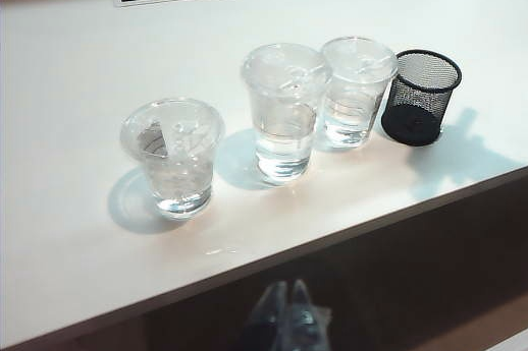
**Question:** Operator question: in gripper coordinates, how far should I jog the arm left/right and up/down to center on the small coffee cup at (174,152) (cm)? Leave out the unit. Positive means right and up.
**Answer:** [-14.7, -16.7]

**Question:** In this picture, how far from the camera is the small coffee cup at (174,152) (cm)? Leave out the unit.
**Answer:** 44.8

